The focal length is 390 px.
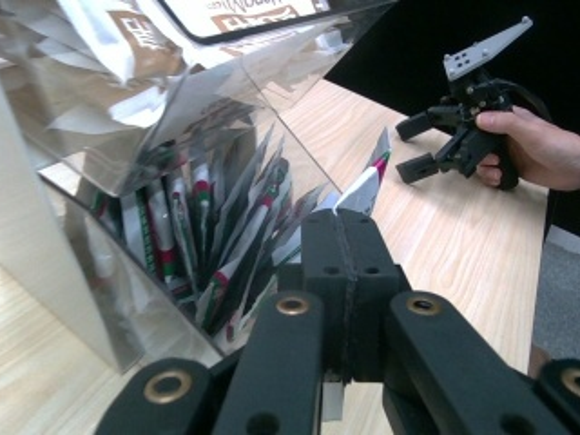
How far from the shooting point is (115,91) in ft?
0.377

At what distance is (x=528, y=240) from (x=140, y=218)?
0.375 m

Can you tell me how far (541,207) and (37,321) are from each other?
0.492 meters

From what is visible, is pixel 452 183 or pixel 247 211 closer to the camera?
pixel 247 211

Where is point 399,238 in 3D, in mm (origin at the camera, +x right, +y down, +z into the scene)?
(99, 19, 355)

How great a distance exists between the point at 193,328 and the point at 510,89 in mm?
377

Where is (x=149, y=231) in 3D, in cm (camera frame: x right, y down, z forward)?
(-6.8, 0.7, 19.1)

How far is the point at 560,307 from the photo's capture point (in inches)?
50.54

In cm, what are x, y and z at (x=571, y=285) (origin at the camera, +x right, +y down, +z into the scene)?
(100.5, 24.2, 137.3)

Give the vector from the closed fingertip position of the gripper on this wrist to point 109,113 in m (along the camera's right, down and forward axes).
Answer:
(-0.066, -0.038, 0.006)

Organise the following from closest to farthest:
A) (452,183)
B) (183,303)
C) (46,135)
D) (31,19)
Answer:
(31,19), (46,135), (183,303), (452,183)

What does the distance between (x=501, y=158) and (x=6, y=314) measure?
452 millimetres

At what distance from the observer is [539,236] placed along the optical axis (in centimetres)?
40.1

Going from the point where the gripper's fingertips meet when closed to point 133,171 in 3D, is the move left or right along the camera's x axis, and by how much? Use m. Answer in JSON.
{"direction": "left", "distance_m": 0.065}

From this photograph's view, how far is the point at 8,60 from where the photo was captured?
132 mm

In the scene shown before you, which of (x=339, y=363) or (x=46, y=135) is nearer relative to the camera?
(x=339, y=363)

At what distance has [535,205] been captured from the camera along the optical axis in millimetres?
445

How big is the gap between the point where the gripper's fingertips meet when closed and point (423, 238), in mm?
273

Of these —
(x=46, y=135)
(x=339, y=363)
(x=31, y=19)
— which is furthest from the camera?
(x=46, y=135)

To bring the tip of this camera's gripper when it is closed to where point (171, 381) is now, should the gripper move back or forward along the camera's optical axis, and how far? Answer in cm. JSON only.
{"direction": "back", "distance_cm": 5.4}

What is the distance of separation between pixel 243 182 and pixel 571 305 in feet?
4.937

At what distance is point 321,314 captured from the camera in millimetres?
70

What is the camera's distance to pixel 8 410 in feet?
0.658

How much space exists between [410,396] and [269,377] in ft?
0.102

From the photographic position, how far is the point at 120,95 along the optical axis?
11.4 centimetres

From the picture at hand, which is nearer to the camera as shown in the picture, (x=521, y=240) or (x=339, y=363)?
(x=339, y=363)

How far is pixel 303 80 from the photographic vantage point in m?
0.184
